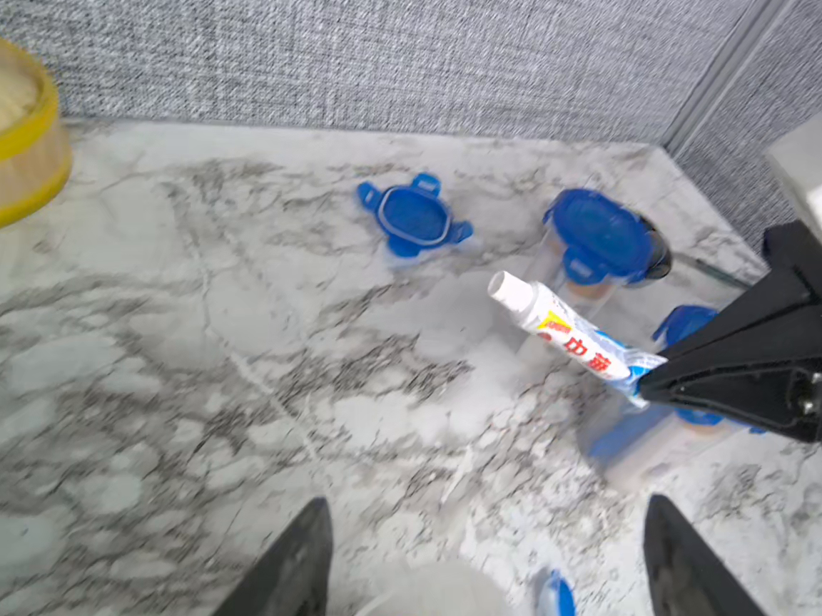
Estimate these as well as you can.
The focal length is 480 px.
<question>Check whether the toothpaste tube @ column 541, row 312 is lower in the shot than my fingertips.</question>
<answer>No.</answer>
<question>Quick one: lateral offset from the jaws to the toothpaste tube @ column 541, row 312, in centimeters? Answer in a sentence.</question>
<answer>To line the gripper up with the toothpaste tube @ column 541, row 312, it needs to move 2.4 cm right.</answer>
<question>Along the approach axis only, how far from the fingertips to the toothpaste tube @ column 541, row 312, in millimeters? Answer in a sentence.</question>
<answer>Only counting the approach direction, the toothpaste tube @ column 541, row 312 is forward of the fingertip plane by 91 mm.</answer>
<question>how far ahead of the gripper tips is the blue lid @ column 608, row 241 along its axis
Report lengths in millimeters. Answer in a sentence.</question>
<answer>The forward offset of the blue lid @ column 608, row 241 from the gripper's fingertips along the tool axis is 260 mm.</answer>
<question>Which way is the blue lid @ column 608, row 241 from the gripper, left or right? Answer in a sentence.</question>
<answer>Relative to the gripper, the blue lid @ column 608, row 241 is on the right.</answer>
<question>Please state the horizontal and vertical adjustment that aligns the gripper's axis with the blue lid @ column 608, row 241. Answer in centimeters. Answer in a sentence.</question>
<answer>The in-plane displacement from the gripper axis to the blue lid @ column 608, row 241 amounts to 9.8 cm right and 7.1 cm down.</answer>
